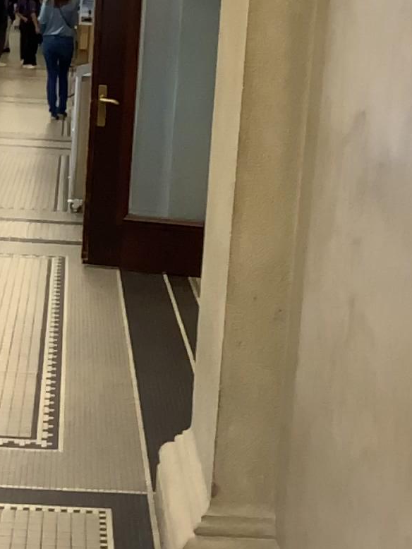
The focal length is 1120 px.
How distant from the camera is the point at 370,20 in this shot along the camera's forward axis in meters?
2.31

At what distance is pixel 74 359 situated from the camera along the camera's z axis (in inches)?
192

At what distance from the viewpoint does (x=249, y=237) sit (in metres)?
3.12

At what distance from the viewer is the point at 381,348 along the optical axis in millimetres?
2173

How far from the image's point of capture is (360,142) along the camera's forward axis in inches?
93.3

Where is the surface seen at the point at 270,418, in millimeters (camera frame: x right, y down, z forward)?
(170, 381, 3081)

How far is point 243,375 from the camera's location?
3163 millimetres

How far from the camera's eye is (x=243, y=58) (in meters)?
2.97

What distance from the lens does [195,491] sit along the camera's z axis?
327 centimetres

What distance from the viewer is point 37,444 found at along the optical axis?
13.3ft
